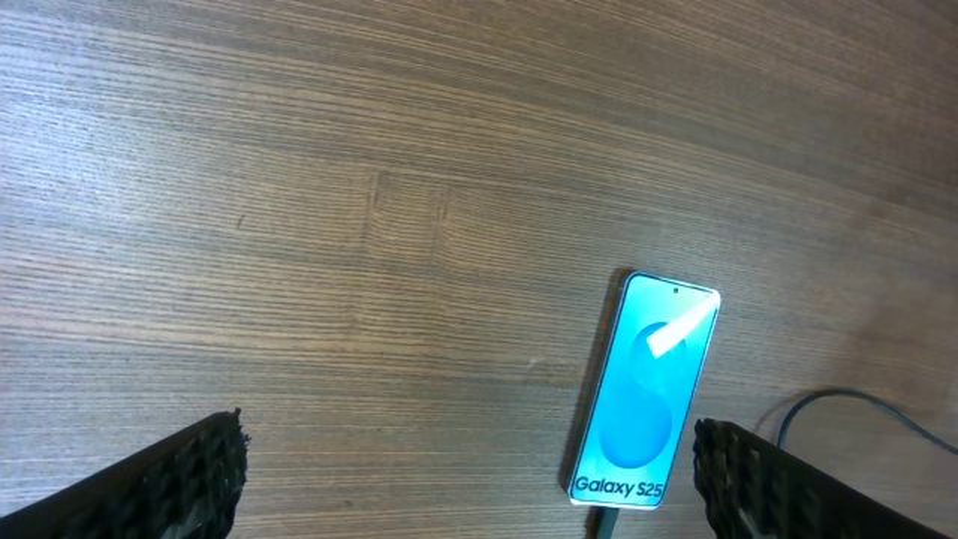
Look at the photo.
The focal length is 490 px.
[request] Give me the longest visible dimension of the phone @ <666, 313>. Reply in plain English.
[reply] The real-world length of the phone @ <666, 313> comes to approximately 146 mm.
